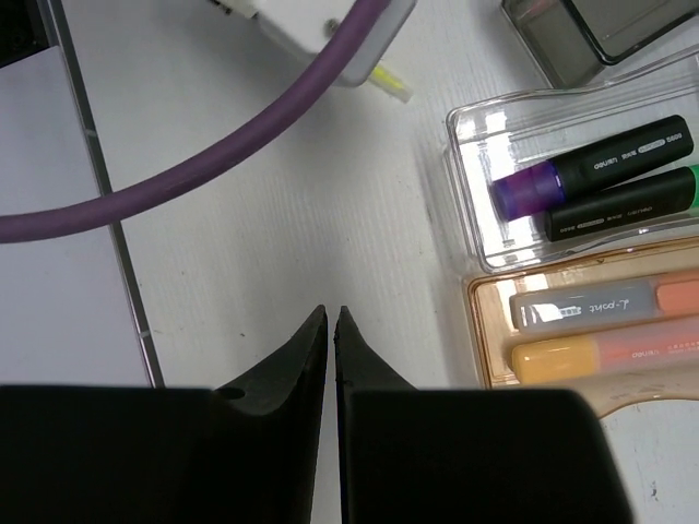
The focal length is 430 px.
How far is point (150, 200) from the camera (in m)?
0.108
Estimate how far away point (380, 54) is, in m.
0.143
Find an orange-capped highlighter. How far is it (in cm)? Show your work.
Pixel: (653, 344)
Edges: (604, 331), (610, 371)
Apparent size = √((610 - 604)² + (371 - 331)²) = 40 px
Physical size ≈ 2.2 cm
Depth = focal length · physical size / apparent size = 430 · 2.2 / 40 = 23.7 cm
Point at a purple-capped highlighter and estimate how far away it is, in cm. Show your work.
Pixel: (581, 171)
Edges: (584, 147), (600, 189)
Apparent size = √((600 - 584)² + (189 - 147)²) = 45 px
Physical size ≈ 2.5 cm
Depth = focal length · physical size / apparent size = 430 · 2.5 / 45 = 23.9 cm
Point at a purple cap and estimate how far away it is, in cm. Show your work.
Pixel: (532, 190)
Edges: (520, 171), (535, 212)
Apparent size = √((535 - 520)² + (212 - 171)²) = 44 px
Physical size ≈ 2.5 cm
Depth = focal length · physical size / apparent size = 430 · 2.5 / 44 = 24.4 cm
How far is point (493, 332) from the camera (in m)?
0.264
